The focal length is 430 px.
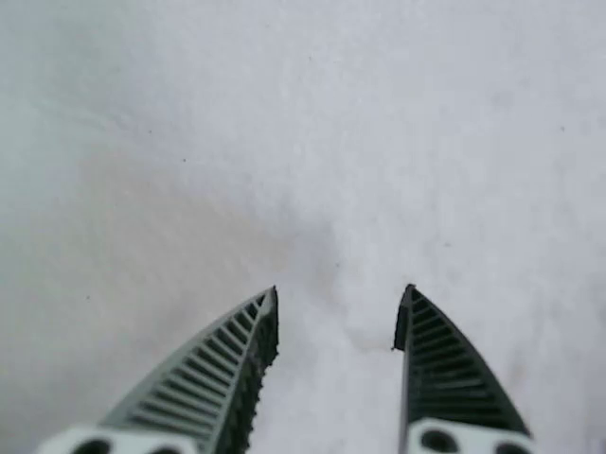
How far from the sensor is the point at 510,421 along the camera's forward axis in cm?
8.1

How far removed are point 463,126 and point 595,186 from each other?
0.167 ft

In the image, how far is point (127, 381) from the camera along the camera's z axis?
146mm

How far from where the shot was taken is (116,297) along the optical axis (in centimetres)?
14.8

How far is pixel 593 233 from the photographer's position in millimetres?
151

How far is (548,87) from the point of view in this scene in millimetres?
155

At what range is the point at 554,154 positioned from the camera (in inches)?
6.03

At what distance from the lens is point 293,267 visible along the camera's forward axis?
14.9 cm

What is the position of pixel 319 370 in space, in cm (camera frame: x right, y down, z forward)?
(0.9, 5.0, 14.6)

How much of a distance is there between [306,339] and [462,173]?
8.0 cm

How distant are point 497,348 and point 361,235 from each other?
0.06 m

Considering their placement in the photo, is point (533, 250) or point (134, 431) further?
point (533, 250)

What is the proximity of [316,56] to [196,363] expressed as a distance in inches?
4.45

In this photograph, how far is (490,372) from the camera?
0.09 metres

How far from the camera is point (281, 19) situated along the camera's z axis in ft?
0.52

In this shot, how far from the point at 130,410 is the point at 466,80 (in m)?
0.15

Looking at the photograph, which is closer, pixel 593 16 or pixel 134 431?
pixel 134 431

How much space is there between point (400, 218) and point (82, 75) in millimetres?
124

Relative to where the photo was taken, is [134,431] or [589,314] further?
[589,314]

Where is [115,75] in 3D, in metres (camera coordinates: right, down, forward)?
(-0.064, -0.052, 0.155)

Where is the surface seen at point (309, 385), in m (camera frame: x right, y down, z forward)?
(0.005, 0.055, 0.146)
